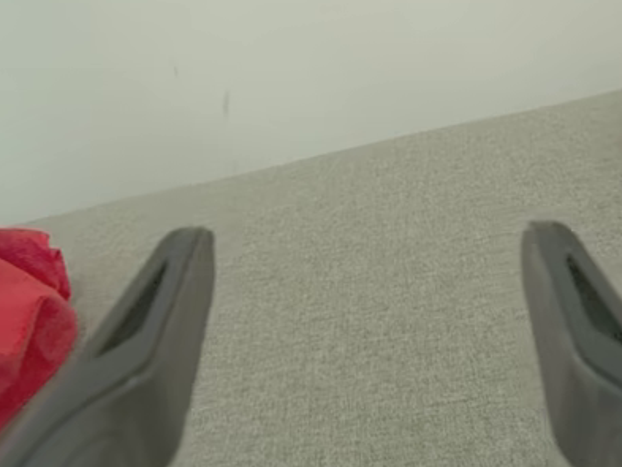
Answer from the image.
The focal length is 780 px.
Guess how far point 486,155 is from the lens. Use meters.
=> 0.416 meters
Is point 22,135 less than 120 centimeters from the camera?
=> yes
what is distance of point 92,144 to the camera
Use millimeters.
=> 676 millimeters
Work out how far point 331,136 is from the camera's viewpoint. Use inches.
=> 25.6 inches
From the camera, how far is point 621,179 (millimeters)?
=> 349 millimeters
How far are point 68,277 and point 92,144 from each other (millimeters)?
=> 293 millimeters
